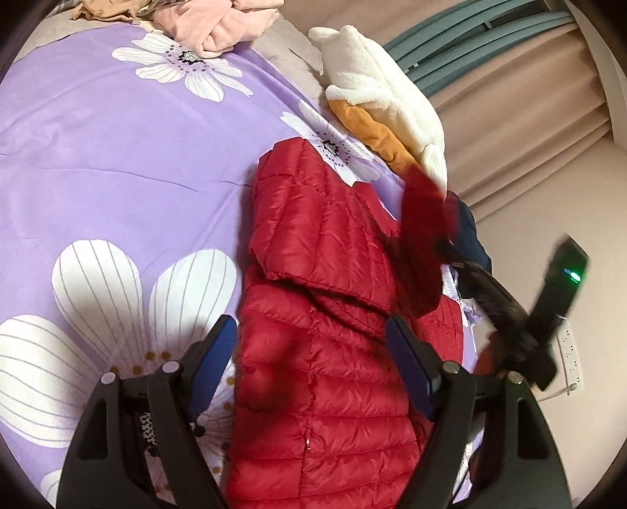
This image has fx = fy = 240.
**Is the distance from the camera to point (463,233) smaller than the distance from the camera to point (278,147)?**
No

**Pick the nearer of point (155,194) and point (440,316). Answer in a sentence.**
Between point (440,316) and point (155,194), the nearer to the camera turns out to be point (155,194).

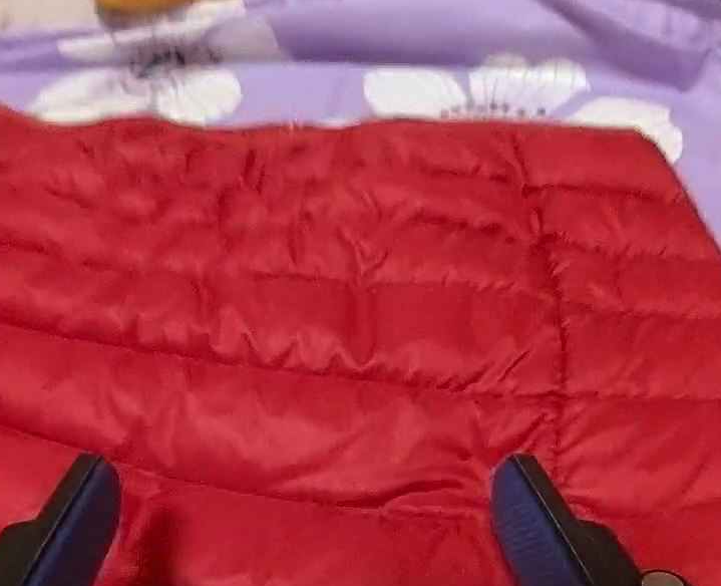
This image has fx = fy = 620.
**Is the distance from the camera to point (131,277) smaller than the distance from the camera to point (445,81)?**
Yes

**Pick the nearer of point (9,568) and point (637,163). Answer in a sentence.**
Between point (637,163) and point (9,568), the nearer to the camera turns out to be point (9,568).

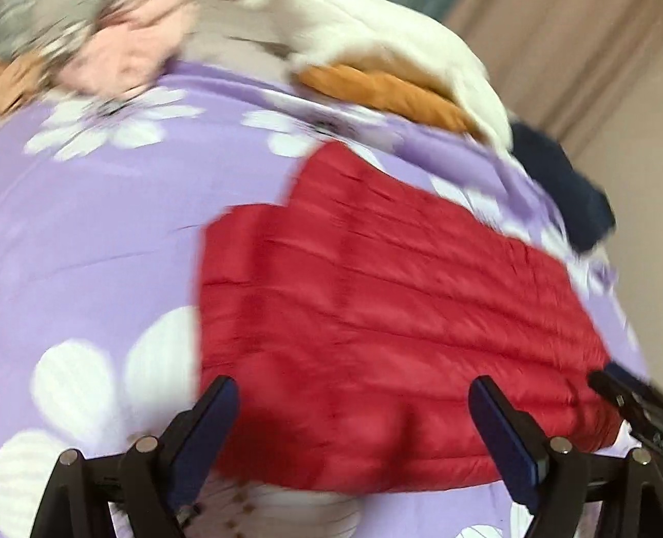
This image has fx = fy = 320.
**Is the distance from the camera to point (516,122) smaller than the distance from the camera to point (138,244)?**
No

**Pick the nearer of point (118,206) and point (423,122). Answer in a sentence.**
Between point (423,122) and point (118,206), the nearer to the camera turns out to be point (118,206).

